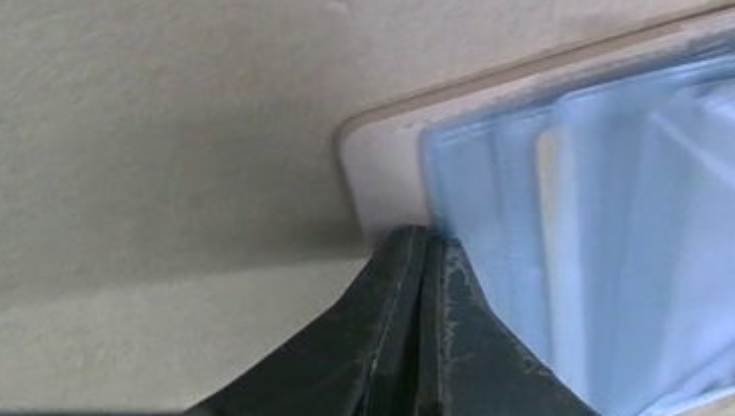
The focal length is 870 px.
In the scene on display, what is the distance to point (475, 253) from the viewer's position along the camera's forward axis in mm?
152

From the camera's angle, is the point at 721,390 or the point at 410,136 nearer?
the point at 410,136

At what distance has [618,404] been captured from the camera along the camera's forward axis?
0.189 meters

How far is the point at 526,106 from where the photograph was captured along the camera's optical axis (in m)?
0.136

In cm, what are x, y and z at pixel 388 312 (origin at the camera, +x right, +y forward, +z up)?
(0.3, 10.6, -1.2)

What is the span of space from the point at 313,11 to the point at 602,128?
0.174 feet

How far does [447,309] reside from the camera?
10.5cm

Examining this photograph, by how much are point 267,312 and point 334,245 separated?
0.018 meters

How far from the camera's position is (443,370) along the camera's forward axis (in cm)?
8.8

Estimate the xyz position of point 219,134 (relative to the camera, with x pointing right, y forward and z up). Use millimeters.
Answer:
(-21, 129, 11)

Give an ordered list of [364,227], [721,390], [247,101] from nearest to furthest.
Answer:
[247,101] < [364,227] < [721,390]

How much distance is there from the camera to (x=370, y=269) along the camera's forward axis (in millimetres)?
123

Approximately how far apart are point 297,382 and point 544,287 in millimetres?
85

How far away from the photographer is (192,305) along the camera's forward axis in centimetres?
15.3

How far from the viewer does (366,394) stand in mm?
83

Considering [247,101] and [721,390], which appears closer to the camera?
[247,101]

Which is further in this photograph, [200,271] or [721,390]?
[721,390]

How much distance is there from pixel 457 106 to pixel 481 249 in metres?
0.030

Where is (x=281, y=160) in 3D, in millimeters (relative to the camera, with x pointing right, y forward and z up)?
(-13, 135, 7)

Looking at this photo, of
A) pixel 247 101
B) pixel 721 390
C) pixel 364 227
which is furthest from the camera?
pixel 721 390

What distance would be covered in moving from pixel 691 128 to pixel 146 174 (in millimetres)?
89

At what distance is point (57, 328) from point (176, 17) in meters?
0.061

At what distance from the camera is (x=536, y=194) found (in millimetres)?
147
